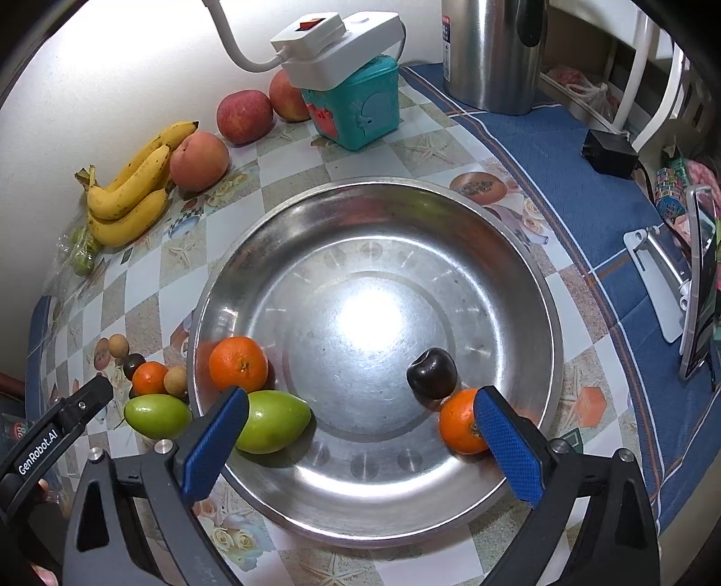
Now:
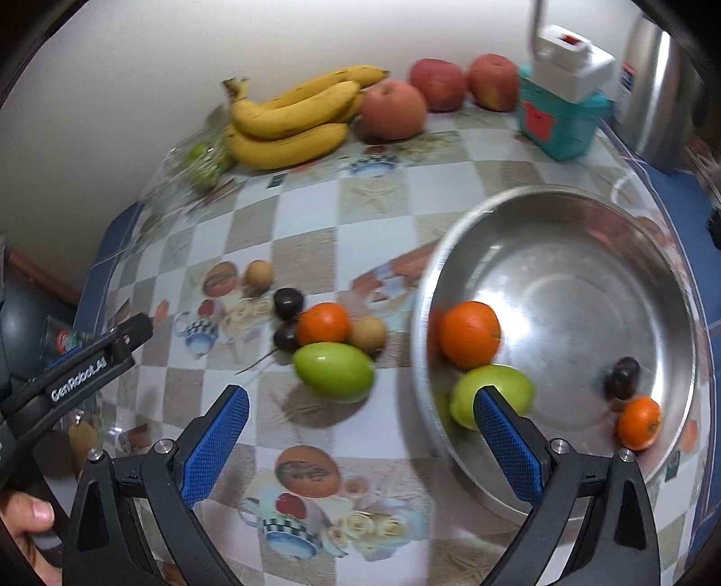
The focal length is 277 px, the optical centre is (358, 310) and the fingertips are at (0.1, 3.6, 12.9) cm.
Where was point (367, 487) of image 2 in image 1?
[215, 506]
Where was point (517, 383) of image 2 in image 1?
[277, 404]
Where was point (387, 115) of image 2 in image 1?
[186, 171]
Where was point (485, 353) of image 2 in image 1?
[242, 382]
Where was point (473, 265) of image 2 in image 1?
[243, 298]
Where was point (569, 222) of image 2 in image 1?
[341, 218]
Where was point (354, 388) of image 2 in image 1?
[173, 429]
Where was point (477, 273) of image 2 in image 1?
[250, 303]
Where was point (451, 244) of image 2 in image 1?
[210, 288]
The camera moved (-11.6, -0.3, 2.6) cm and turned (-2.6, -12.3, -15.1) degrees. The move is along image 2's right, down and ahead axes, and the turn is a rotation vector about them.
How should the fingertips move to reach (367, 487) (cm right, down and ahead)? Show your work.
In image 1: (215, 506)
Lens distortion: too large to triangulate
Depth by eye ≈ 15.8 cm
Right of the camera ≈ 0.6 cm
Down from the camera ≈ 11.8 cm
From the fingertips = (right, down, depth) - fingertips = (0.6, 11.8, 15.8) - (0.1, 3.6, 12.9) = (0.5, 8.2, 2.9) cm
If I closed now, would that point be between the fingertips? no
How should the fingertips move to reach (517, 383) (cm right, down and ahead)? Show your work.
In image 1: (277, 404)
Lens distortion: too large to triangulate
Depth by eye ≈ 12.8 cm
Right of the camera ≈ 8.6 cm
Down from the camera ≈ 4.0 cm
From the fingertips = (right, down, depth) - fingertips = (8.6, 4.0, 12.8) - (0.1, 3.6, 12.9) = (8.5, 0.4, -0.1) cm
If I closed now, would that point be between the fingertips? no
